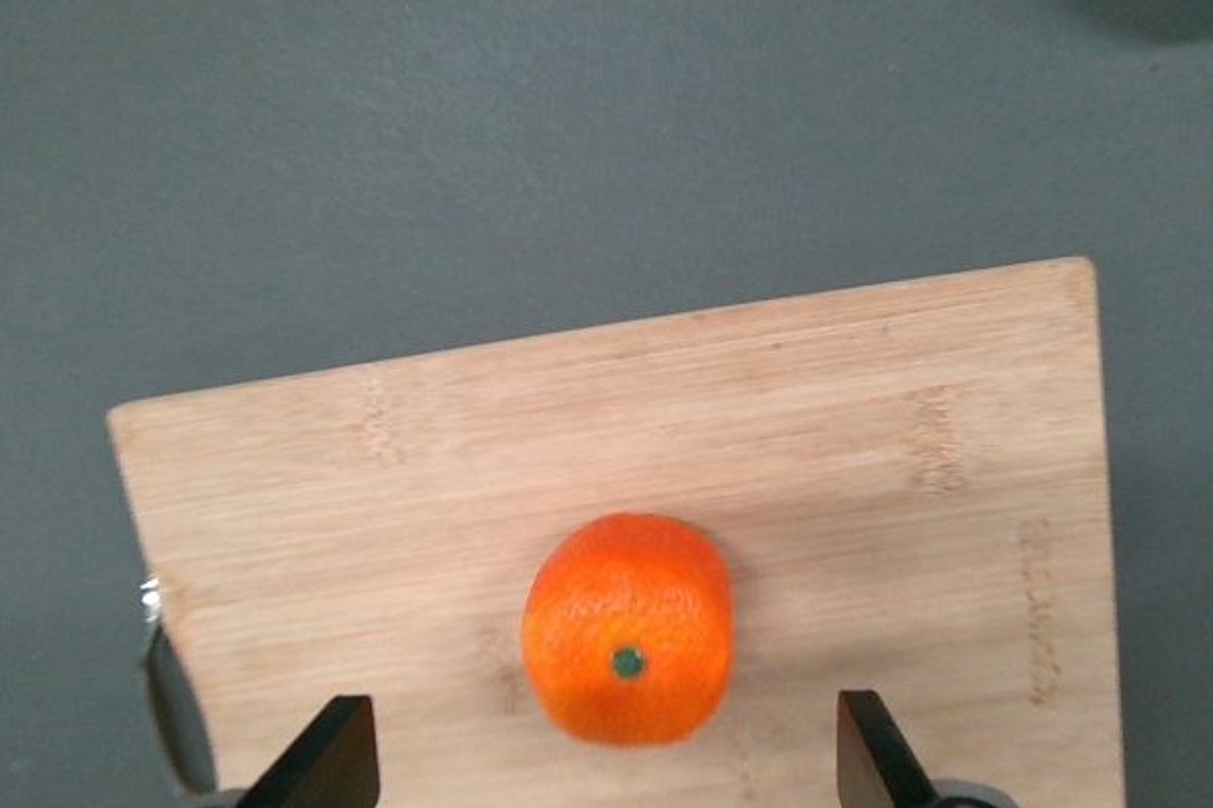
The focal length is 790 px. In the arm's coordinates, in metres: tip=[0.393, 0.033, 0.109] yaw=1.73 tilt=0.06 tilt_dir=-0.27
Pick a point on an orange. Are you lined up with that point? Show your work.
Orange: at (625, 631)
Going straight down, the gripper lands at: (627, 642)
Offset right in the picture ≈ 0.000 m
Offset up in the picture ≈ 0.003 m
Picture right, in the arm's axes = (cos(yaw), sin(yaw)) = (cos(1.73), sin(1.73)) = (-0.159, 0.987)
Picture up, in the arm's axes = (-sin(yaw), cos(yaw)) = (-0.987, -0.159)
Move = offset right × picture right + offset up × picture up = 0.000 × (-0.159, 0.987) + 0.003 × (-0.987, -0.159) = (-0.003, 0.000) m
Goal = tip + move = (0.393, 0.033) + (-0.003, 0.000) = (0.390, 0.033) m
Length of the move = √((-0.003)² + 0.000²) = 0.003 m
Lined up (within 0.02 m)? 0.003 < 0.02, so yes
